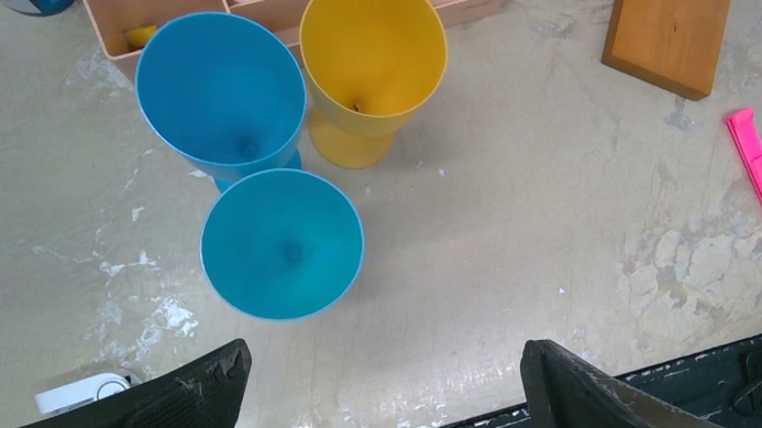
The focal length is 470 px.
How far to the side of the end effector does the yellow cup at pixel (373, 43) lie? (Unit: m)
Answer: Left 0.024 m
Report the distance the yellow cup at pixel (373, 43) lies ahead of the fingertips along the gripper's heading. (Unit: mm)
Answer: 248 mm
